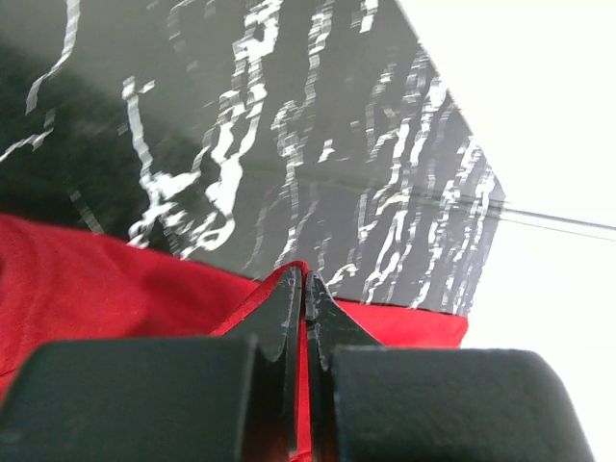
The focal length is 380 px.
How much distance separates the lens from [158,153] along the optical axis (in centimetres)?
16.9

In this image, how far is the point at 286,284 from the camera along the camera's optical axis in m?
0.126

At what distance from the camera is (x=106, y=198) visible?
156 mm

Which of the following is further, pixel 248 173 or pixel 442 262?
pixel 442 262

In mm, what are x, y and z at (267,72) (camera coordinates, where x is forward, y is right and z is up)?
(204, -23, 88)

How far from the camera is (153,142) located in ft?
0.543

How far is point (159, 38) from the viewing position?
0.517ft

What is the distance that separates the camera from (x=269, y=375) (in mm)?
45

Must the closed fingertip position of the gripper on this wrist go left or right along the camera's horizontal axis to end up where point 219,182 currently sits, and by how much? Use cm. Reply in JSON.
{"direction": "left", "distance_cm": 4.5}

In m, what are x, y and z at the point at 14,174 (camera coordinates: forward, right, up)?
(0.131, -0.104, 0.021)

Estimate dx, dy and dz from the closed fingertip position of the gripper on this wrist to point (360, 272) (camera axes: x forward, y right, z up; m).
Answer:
(0.178, 0.046, -0.014)

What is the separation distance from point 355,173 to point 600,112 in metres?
0.242

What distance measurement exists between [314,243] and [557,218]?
1.869ft

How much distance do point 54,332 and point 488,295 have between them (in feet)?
2.279

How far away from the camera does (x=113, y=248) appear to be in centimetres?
15.8

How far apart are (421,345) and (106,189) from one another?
40.6cm

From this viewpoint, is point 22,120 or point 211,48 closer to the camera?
point 22,120

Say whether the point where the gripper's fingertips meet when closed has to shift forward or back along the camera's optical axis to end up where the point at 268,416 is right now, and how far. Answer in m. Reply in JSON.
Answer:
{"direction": "back", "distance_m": 0.096}

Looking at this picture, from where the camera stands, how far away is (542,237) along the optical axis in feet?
2.164

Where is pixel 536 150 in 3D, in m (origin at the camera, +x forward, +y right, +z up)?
(0.453, 0.277, 0.102)

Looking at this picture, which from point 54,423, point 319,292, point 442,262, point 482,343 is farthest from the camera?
point 482,343

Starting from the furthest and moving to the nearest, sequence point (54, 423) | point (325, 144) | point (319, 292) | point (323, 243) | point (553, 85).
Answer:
point (553, 85), point (323, 243), point (325, 144), point (319, 292), point (54, 423)

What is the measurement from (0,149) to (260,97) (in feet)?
0.392

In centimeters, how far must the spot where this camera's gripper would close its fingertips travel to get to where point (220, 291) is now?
7.5

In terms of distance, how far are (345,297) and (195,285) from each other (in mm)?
154

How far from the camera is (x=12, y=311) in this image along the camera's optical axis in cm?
12.0

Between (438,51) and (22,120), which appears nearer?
(22,120)
